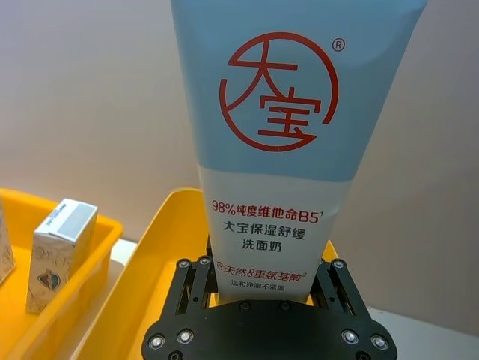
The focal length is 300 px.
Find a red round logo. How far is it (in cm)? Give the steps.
Position in the image: (292, 110)
Endpoints: (257, 148), (301, 36)
Span in pixels = √((301 − 257)² + (148 − 36)²) = 120 px
Real span ≈ 3.2 cm
Distance = focal length × real span / span in pixels = 300 × 3.2 / 120 = 8.0 cm
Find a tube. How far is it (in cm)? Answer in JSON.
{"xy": [288, 78], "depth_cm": 7.3}
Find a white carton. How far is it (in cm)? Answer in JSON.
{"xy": [62, 239], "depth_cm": 25.4}
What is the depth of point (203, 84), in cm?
7.7
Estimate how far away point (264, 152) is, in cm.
8.8
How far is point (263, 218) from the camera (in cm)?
10.5
